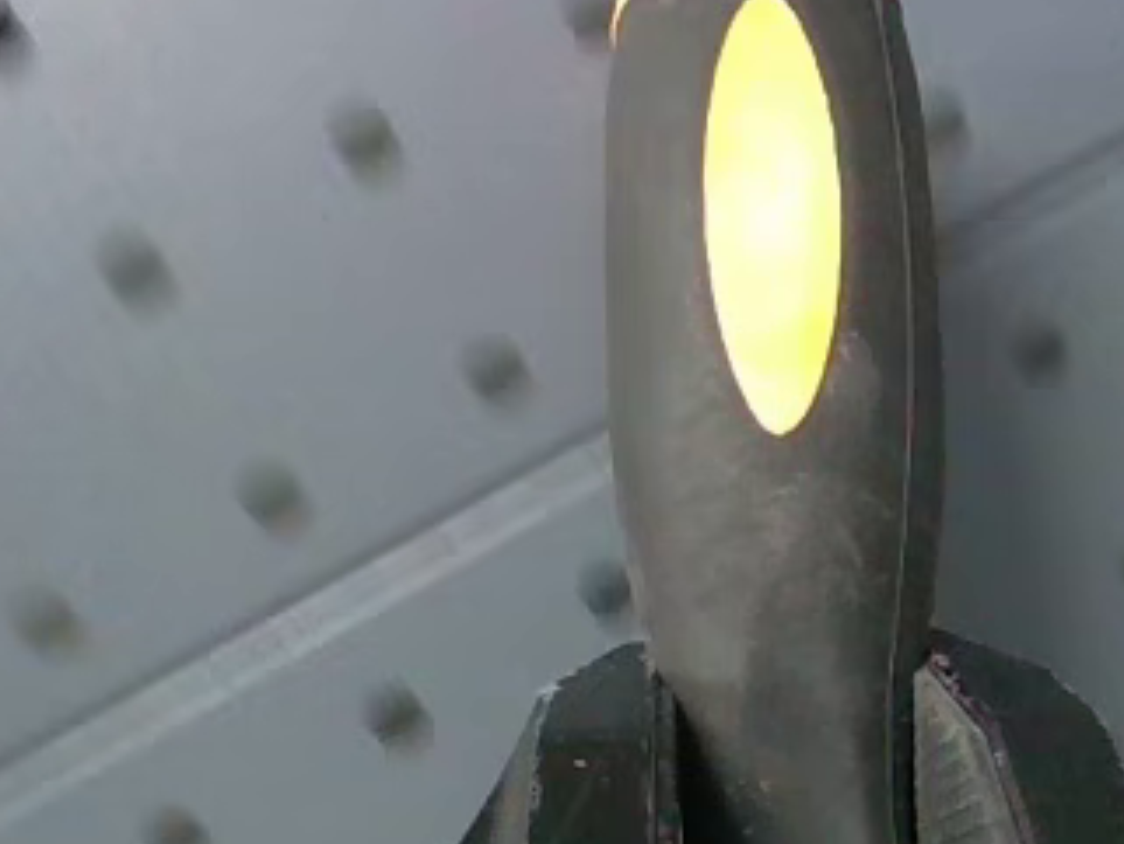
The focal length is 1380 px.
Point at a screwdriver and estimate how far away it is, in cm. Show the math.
Pixel: (772, 330)
Edge pixels: (648, 644), (924, 631)
Size in pixels = √((924 - 648)² + (644 - 631)²) = 276 px
True size ≈ 1.8 cm
Depth = focal length · true size / size in pixels = 1380 · 1.8 / 276 = 9.0 cm
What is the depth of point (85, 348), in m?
0.128
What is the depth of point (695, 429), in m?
0.089
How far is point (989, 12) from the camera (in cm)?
13.2
